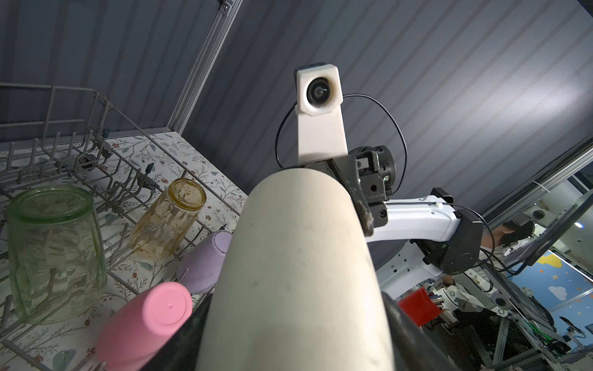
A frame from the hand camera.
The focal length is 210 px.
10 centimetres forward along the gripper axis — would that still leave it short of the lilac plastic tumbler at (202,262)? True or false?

true

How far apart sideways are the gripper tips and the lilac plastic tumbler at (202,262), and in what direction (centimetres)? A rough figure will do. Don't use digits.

sixteen centimetres left

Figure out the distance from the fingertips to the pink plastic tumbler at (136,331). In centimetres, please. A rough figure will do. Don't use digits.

twenty-five centimetres

